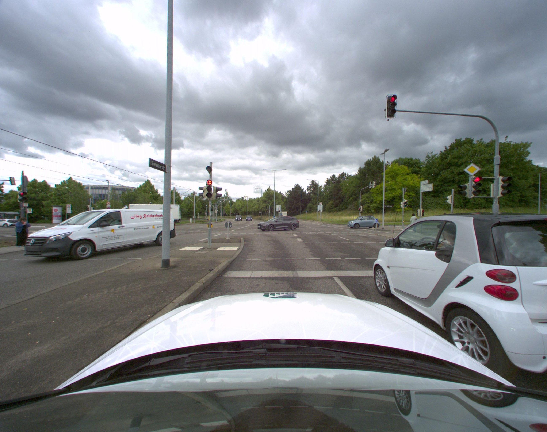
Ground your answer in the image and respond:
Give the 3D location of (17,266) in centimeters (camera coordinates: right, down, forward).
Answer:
(-814, 159, 642)

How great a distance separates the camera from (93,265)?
649cm

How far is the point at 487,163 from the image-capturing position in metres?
41.2

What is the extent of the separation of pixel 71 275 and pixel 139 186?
6852 cm

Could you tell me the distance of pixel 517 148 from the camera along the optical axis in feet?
135

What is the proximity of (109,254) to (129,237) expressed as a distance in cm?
100

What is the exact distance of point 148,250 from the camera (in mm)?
9001

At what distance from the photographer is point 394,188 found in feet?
154

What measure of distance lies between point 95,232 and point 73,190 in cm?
5482

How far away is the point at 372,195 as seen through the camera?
50.4m

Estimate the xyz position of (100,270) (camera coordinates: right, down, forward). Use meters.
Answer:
(-5.03, 1.56, 5.81)

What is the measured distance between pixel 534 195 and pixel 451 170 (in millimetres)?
14345

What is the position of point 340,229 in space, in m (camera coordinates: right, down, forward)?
(6.89, 1.59, 22.44)

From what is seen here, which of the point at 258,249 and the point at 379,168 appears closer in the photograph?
the point at 258,249

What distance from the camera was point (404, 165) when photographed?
4897 cm

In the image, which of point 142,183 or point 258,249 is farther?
point 142,183

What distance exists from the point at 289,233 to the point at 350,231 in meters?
6.10

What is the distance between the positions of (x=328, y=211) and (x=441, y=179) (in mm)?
36086

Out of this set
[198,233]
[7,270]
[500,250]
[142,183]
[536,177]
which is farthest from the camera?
[142,183]

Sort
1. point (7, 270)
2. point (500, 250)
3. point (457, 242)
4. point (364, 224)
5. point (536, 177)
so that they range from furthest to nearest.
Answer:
point (536, 177) > point (364, 224) > point (7, 270) > point (457, 242) > point (500, 250)

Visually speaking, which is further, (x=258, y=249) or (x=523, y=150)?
(x=523, y=150)

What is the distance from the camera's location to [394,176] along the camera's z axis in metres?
49.1

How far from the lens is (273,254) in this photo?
26.3 ft
